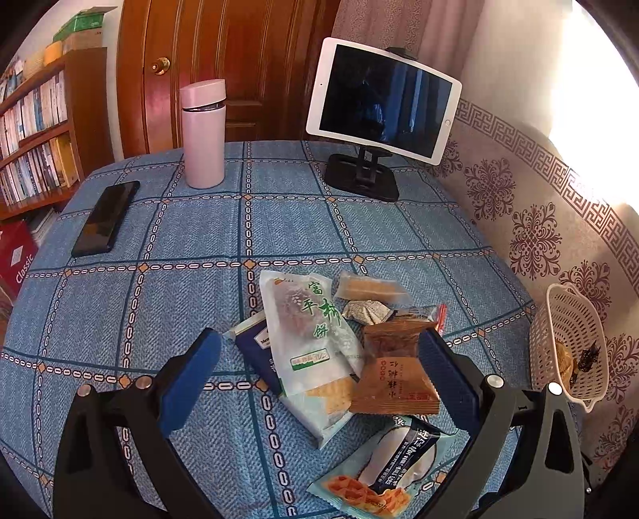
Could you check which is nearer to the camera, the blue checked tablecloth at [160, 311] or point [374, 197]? the blue checked tablecloth at [160, 311]
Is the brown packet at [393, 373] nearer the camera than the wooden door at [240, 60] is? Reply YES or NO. YES
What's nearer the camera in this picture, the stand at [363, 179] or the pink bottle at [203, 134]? the pink bottle
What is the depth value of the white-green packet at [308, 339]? 0.183 m
